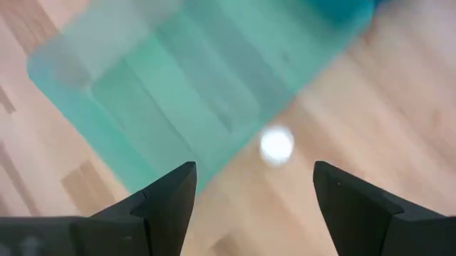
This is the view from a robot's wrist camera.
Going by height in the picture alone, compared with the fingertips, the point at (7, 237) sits lower.
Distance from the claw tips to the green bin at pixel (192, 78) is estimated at 188 millimeters.
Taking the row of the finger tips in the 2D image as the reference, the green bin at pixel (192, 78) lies above it.
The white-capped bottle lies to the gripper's right.
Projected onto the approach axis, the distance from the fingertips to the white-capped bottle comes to 139 millimeters.
